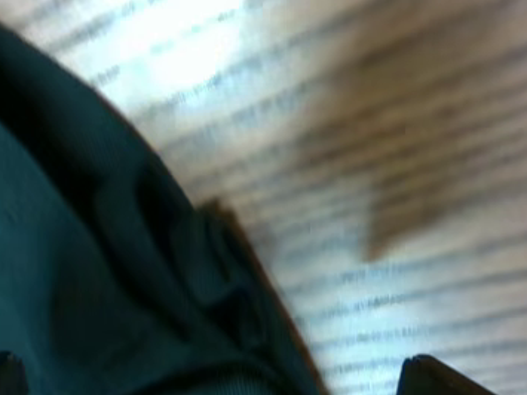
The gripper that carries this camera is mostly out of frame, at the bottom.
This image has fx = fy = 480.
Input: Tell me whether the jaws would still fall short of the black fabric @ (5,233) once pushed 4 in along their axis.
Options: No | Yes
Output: No
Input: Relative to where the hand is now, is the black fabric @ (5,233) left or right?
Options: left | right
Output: left
